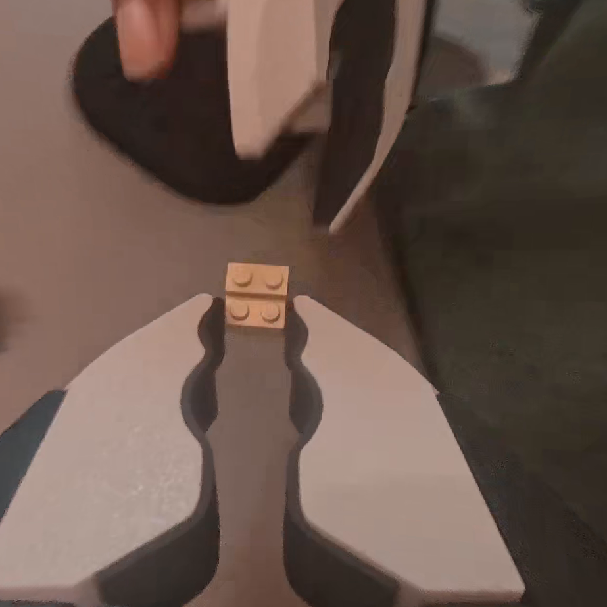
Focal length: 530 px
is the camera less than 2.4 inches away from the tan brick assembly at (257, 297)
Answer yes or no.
No.
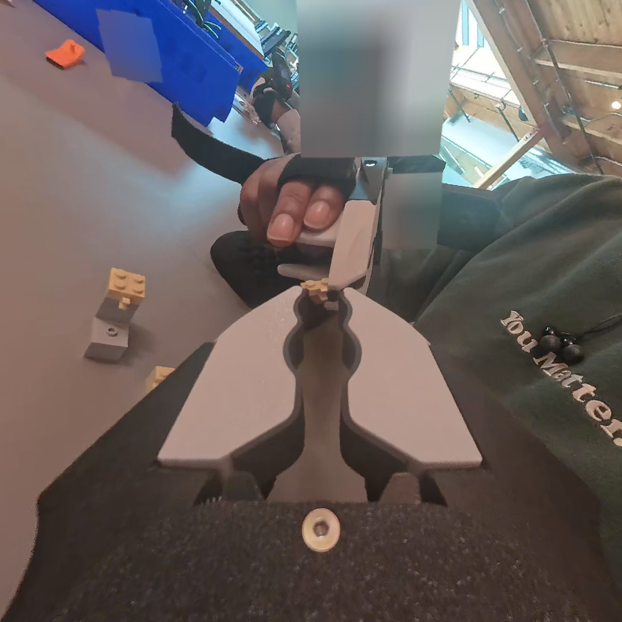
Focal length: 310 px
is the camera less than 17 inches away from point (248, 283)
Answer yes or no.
Yes.
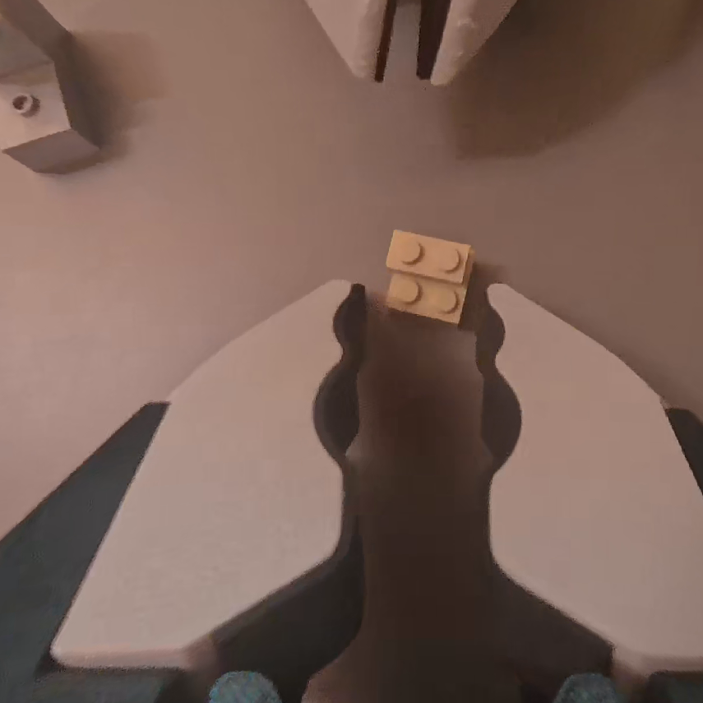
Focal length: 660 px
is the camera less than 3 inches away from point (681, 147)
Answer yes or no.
No.
